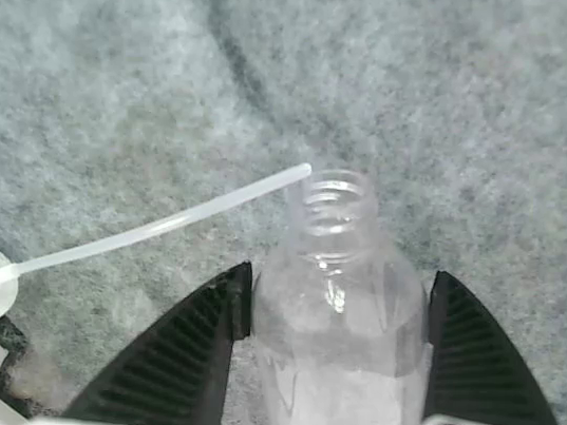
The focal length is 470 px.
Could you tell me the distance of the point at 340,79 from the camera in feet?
0.362

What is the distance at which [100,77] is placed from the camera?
0.389ft

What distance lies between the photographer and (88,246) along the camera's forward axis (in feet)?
0.479

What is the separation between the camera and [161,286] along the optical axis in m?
0.147

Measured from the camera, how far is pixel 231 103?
11.7cm

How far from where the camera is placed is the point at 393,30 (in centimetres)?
10.4

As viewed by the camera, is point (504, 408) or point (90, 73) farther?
point (90, 73)

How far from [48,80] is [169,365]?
0.077 meters

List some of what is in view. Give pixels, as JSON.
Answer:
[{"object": "clear topless bottle", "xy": [337, 311]}]

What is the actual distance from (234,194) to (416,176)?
0.048 metres

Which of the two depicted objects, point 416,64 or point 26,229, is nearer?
point 416,64

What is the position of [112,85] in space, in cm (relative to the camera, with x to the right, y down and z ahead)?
(-4.2, -3.1, 11.9)

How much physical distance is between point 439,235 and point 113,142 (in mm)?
89

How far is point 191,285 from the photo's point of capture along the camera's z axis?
145 mm

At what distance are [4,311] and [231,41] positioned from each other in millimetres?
115

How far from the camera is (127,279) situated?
0.147 meters

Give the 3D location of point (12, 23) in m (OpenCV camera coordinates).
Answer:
(-0.064, -0.045, 0.116)

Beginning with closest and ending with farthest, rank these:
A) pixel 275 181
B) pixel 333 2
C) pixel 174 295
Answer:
pixel 333 2
pixel 275 181
pixel 174 295
